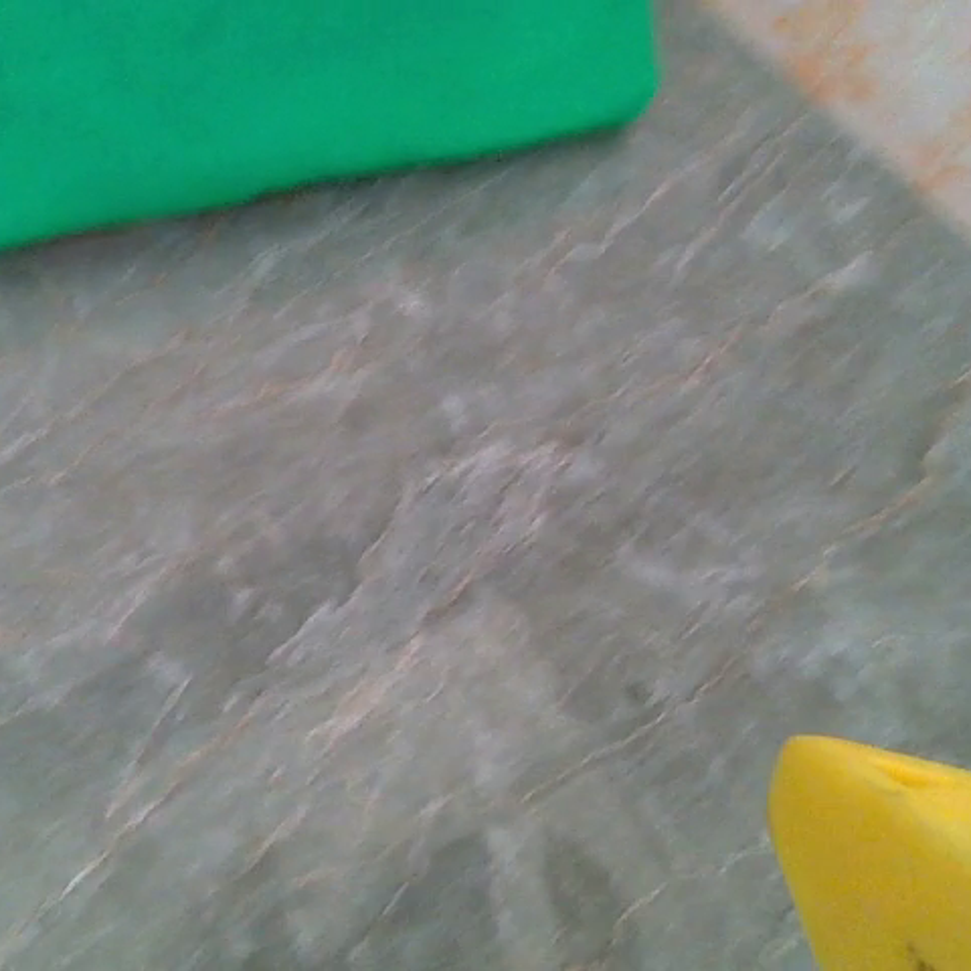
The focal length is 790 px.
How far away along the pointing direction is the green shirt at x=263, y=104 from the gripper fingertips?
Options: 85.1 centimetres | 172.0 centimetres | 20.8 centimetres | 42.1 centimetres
20.8 centimetres

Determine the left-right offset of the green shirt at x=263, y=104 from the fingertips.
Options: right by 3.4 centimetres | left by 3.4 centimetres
left by 3.4 centimetres

